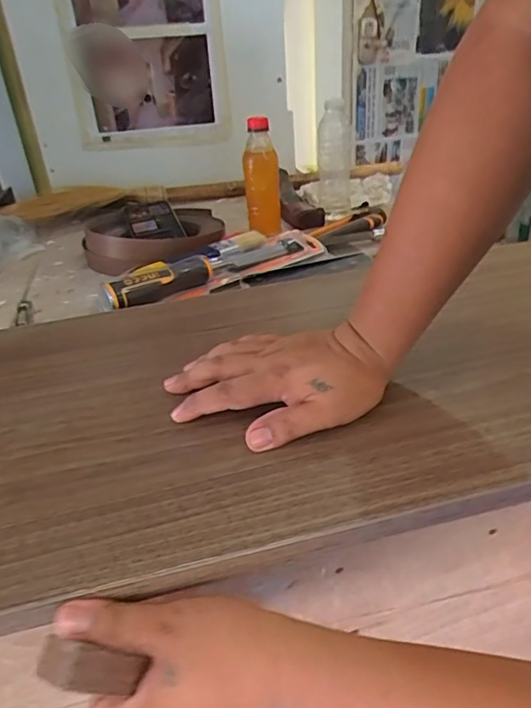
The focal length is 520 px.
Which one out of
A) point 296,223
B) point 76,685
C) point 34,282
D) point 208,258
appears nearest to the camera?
point 76,685

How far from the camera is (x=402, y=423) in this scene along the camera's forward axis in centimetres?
38.6

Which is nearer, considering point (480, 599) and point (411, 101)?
point (480, 599)

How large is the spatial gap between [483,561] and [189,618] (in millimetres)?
249

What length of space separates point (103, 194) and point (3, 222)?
0.194 metres

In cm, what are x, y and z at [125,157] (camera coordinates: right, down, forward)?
(-31.1, -43.5, 115.5)

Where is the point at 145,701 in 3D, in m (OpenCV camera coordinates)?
(-0.062, 0.178, 0.266)

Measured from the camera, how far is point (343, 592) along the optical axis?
386mm

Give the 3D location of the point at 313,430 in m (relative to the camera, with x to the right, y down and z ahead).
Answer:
(0.034, 0.054, 0.370)

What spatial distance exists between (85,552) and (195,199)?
878mm

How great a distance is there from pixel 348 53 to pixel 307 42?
31.7 cm

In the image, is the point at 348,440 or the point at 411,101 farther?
the point at 411,101

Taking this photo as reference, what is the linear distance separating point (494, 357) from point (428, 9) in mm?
2210

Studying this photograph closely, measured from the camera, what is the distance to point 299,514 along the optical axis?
321 millimetres

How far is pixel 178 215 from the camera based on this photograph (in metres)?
0.881

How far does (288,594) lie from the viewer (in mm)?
371

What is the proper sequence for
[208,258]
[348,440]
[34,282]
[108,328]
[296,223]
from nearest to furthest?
[348,440], [108,328], [208,258], [34,282], [296,223]

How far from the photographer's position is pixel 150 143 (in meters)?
1.108

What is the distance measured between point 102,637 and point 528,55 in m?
0.404

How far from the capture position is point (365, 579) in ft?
1.271

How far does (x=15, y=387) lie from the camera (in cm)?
46.1

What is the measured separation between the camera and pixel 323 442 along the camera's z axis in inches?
14.66

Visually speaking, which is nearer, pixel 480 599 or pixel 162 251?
pixel 480 599
